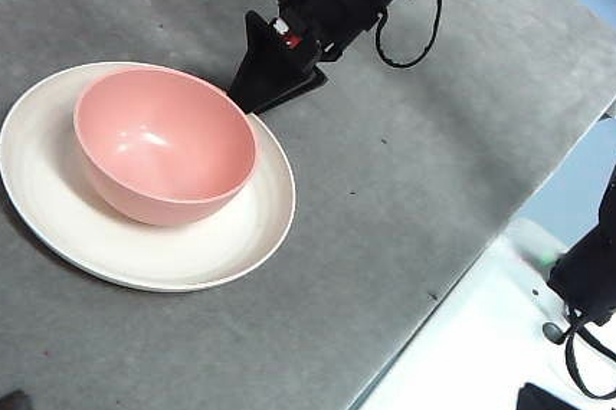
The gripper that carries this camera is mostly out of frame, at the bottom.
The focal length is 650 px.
is the plate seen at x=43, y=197 on the gripper's right side
(Y/N)
N
How far away from the fingertips is the bowl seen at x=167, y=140? Answer in a sentence.
The distance separating the bowl from the fingertips is 386 millimeters.
How far is the plate in front of your fingers, counting only the direction they point? Answer in a sentence.
The forward distance from the fingertips along the gripper's pointing direction to the plate is 302 millimeters.
